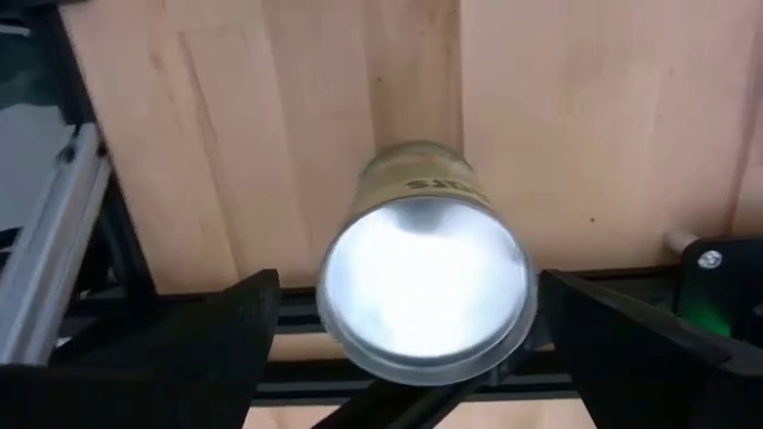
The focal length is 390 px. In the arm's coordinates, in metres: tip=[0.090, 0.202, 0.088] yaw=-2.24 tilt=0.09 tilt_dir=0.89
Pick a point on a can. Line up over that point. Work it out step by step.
Can: at (427, 290)
Where the gripper would land: (416, 261)
Error right in the image ≈ 0.004 m
Error up in the image ≈ -0.011 m
Image right, in the arm's axes = (cos(yaw), sin(yaw)) = (cos(-2.24), sin(-2.24)) = (-0.620, -0.784)
Image up, in the arm's axes = (-sin(yaw), cos(yaw)) = (0.784, -0.620)
Move = error right · image right + error up · image up = 0.004 · (-0.620, -0.784) + (-0.011) · (0.784, -0.620) = (-0.011, 0.004) m
New position = tip + move = (0.090, 0.202) + (-0.011, 0.004) = (0.079, 0.206) m
Length of the move = √((-0.011)² + 0.004²) = 0.012 m
Already lined up (within 0.02 m)? 0.012 < 0.02, so yes
